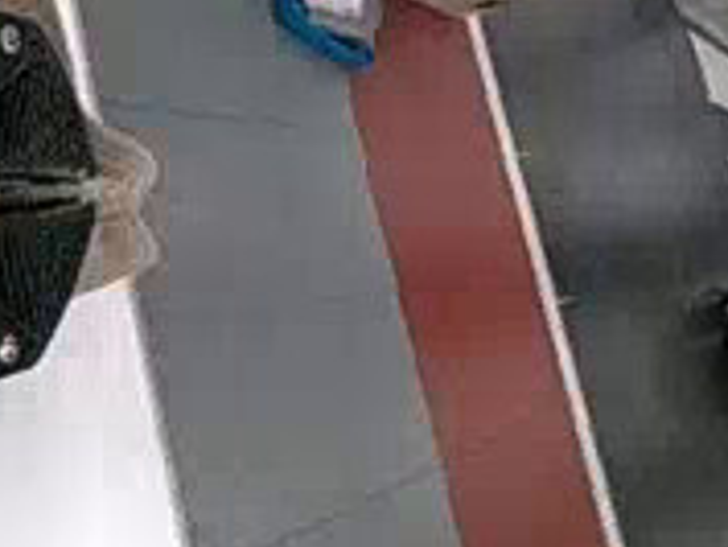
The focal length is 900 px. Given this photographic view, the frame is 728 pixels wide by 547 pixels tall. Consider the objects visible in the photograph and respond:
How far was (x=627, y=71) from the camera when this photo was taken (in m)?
4.553

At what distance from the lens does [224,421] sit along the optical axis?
1.633 meters

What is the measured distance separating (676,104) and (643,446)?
270.5 cm

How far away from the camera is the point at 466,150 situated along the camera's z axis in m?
2.744

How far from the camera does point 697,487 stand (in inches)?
145.37

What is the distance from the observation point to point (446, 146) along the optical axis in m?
2.626

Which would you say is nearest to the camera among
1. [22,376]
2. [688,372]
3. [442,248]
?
[22,376]

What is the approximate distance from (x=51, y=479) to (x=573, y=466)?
2536mm

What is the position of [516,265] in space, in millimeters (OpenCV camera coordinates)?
(482, -31, 2812)

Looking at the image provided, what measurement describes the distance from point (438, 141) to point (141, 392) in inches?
86.59

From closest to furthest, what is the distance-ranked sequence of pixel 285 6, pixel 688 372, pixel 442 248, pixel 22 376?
pixel 22 376, pixel 285 6, pixel 442 248, pixel 688 372

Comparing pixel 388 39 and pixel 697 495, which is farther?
pixel 697 495

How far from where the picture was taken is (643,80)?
4824 millimetres

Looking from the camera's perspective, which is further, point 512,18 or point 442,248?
point 512,18

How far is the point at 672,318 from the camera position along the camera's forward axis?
4.052 m

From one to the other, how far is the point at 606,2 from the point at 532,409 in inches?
111.20

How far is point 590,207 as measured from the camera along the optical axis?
3.541m

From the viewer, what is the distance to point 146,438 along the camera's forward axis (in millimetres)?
474

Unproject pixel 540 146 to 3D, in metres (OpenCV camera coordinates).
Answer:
(0.657, -0.476, 3.259)

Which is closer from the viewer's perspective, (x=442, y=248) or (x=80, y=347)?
(x=80, y=347)

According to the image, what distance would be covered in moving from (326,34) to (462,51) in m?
0.914

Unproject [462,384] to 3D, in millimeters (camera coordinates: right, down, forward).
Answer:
(261, 284, 2366)

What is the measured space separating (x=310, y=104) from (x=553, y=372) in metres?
1.245
